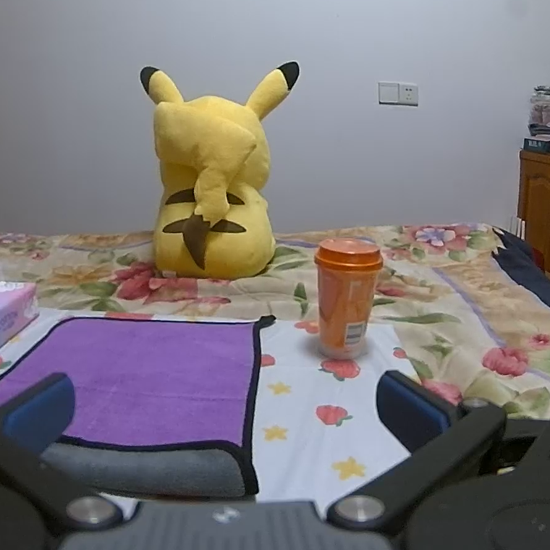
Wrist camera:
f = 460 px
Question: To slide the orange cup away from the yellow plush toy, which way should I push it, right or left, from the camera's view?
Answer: Right

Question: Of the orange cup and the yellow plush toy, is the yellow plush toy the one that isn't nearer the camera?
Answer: Yes

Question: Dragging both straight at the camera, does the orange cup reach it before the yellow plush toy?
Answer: Yes

